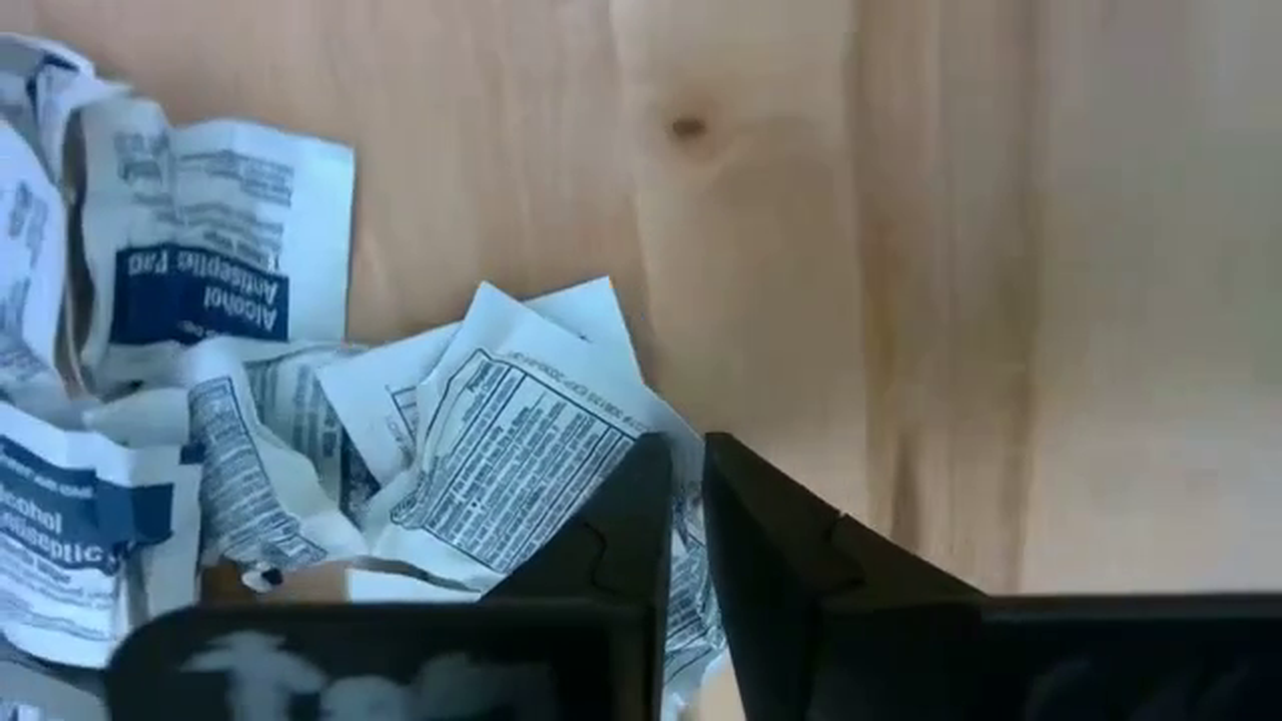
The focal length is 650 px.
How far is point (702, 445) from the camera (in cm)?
11.0
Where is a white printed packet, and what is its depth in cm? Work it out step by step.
Pixel: (277, 529)
Edges: (209, 342), (291, 570)
Size in the image = √((291 − 209)² + (570 − 342)²) = 242 px
Real size ≈ 4.0 cm
Depth = focal length × real size / size in the image = 650 × 4.0 / 242 = 10.7 cm
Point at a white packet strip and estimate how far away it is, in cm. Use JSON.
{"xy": [101, 511], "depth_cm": 9.7}
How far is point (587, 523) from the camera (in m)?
0.07
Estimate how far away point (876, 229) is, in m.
0.10
